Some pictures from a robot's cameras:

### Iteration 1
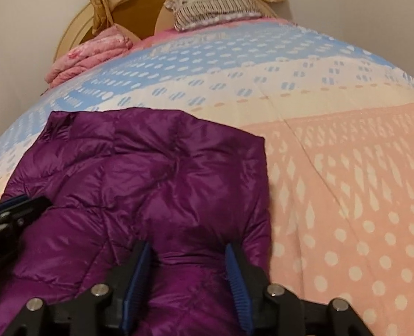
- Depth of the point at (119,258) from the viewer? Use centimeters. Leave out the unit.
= 11.1

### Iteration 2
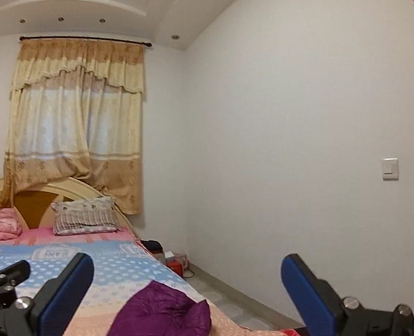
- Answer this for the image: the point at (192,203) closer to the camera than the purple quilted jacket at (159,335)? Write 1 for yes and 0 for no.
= 0
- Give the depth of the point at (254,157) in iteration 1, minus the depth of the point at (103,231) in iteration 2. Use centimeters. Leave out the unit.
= -153.4
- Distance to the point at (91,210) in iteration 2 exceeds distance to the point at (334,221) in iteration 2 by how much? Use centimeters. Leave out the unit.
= 75.8
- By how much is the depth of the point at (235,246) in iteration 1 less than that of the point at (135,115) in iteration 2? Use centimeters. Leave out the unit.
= 216.9
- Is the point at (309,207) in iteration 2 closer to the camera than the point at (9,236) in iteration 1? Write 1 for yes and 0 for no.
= 0
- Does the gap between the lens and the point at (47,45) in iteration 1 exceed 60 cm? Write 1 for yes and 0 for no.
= 1
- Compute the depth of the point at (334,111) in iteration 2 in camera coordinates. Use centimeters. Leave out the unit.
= 105.3
